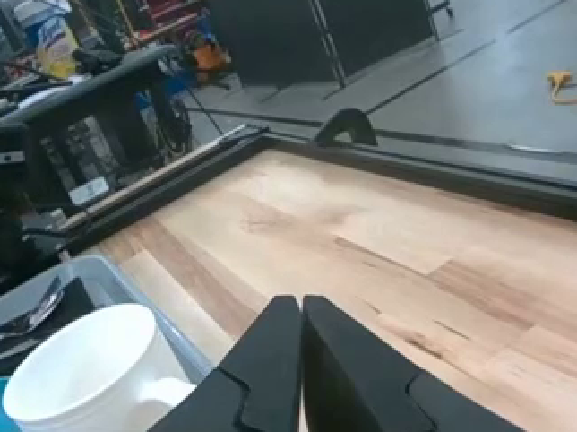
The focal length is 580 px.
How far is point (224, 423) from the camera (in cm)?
6.0
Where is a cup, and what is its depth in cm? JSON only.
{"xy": [99, 382], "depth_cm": 27.6}
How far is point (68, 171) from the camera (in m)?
1.312
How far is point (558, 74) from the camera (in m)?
2.901
